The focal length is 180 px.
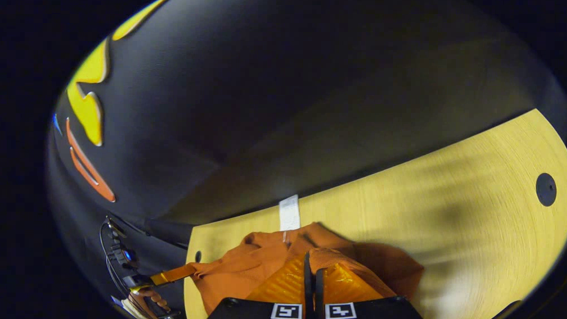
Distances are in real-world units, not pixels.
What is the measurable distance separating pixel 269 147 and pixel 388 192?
181 millimetres

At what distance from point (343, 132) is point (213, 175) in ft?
0.58

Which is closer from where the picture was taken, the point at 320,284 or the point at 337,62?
the point at 320,284

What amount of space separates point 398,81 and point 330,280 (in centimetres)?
17.7

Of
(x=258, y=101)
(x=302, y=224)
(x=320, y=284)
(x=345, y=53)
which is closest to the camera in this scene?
(x=320, y=284)

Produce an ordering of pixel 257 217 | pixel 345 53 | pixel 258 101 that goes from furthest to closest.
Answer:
pixel 257 217 → pixel 258 101 → pixel 345 53

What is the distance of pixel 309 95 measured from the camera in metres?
0.14

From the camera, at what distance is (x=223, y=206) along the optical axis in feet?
1.18

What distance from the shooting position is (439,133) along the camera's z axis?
0.17m

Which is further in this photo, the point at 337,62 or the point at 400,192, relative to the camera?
the point at 400,192

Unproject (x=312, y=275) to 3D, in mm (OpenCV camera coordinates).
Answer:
(15, 81, 90)

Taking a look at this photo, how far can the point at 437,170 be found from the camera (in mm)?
186

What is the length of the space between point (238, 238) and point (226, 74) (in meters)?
0.39

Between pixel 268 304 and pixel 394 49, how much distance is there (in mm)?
193

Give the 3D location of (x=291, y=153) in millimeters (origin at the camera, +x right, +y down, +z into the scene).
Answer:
(9, -8, 208)

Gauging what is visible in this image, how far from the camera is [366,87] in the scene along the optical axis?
0.13m

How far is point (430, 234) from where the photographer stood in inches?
5.63

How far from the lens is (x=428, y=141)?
0.616ft

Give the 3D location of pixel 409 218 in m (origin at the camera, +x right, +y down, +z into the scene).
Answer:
(0.158, 0.083, 0.178)

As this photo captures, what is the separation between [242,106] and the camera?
0.463 feet

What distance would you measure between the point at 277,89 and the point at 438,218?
237 mm

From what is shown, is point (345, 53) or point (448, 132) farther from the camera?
point (448, 132)

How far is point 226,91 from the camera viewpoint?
0.12 meters
